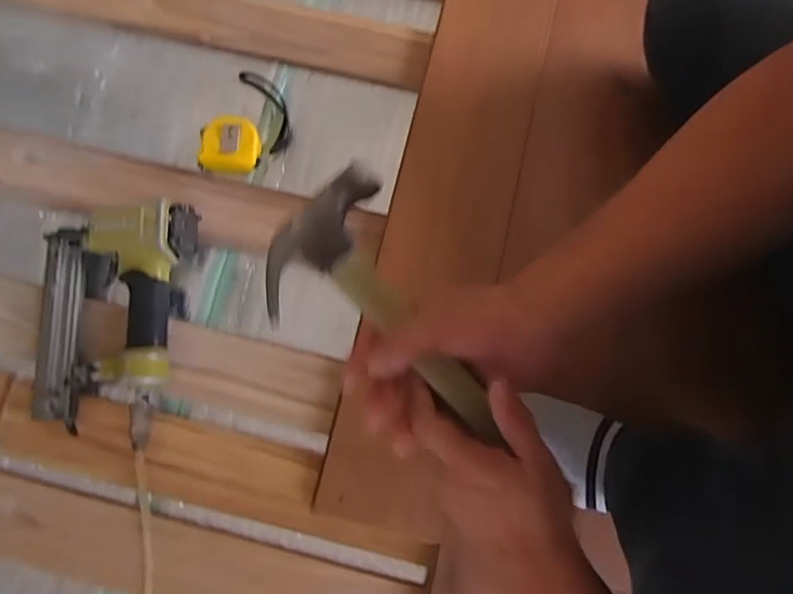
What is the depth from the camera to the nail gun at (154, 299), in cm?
57.3
